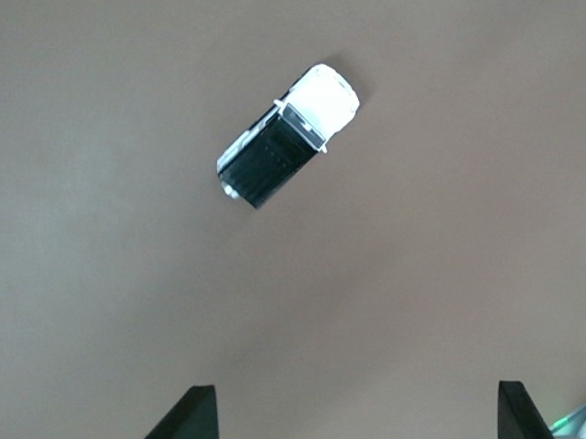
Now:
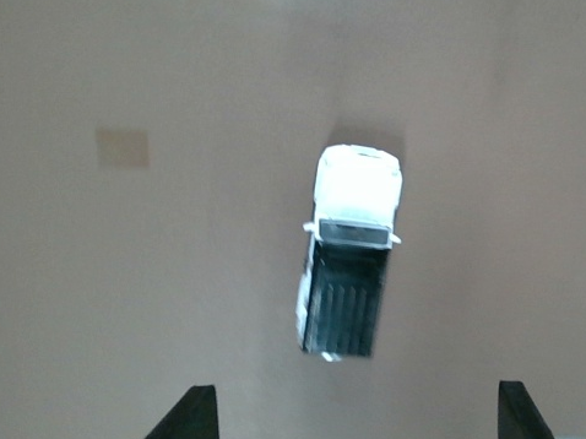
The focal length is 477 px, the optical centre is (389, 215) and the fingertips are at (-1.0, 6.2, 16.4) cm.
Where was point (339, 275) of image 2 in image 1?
[276, 145]
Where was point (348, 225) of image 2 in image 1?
[303, 119]
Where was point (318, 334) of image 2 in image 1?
[234, 172]
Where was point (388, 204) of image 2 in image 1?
[334, 125]
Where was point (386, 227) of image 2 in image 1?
[324, 138]
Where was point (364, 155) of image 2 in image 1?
[342, 85]
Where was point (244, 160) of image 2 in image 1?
[262, 29]
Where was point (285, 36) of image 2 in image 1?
out of view
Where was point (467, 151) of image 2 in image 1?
[403, 130]
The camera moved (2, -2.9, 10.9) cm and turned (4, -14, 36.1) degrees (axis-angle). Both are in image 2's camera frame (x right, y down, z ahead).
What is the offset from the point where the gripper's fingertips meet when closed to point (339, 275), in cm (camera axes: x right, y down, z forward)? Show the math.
In image 1: (276, 145)
Lens distortion: small
Without the rotation = (276, 145) rotated by (-4, 14, -36.1) degrees = (379, 221)
Disparity in y = 221 - 275 = -54 px
Pixels from centre = 221 - 215 = 6 px
Depth = (focal length * move down - pixels from centre * move ahead) / disparity = (477 * (-2.9) - 6 * 10.9) / (-54) = (-1383.3 - 65.4) / (-54) = -1448.7 / (-54) = 26.8 cm
Right of the camera = (x - centre x) * depth / focal length = (339 - 389) * 26.8 / 477 = -2.8 cm
Down from the camera = (y - centre y) * depth / focal length = (275 - 215) * 26.8 / 477 = 3.4 cm
From the fingertips = (right, down, depth) - fingertips = (-2.8, 3.4, 26.8) - (-1.0, 6.2, 16.4) = (-1.8, -2.8, 10.4) cm
Between the fingers? no
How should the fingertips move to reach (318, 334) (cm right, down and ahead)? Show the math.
In image 1: (234, 172)
Lens distortion: small
Without the rotation = (234, 172) rotated by (-4, 14, -36.1) degrees = (363, 265)
Disparity in y = 265 - 334 = -69 px
Pixels from centre = 265 - 215 = 50 px
Depth = (focal length * move down - pixels from centre * move ahead) / disparity = (477 * (-2.9) - 50 * 10.9) / (-69) = (-1383.3 - 545) / (-69) = -1928.3 / (-69) = 27.9 cm
Right of the camera = (x - centre x) * depth / focal length = (318 - 389) * 27.9 / 477 = -4.2 cm
Down from the camera = (y - centre y) * depth / focal length = (334 - 215) * 27.9 / 477 = 7.0 cm
From the fingertips = (right, down, depth) - fingertips = (-4.2, 7.0, 27.9) - (-1.0, 6.2, 16.4) = (-3.2, 0.8, 11.5) cm
Between the fingers? no
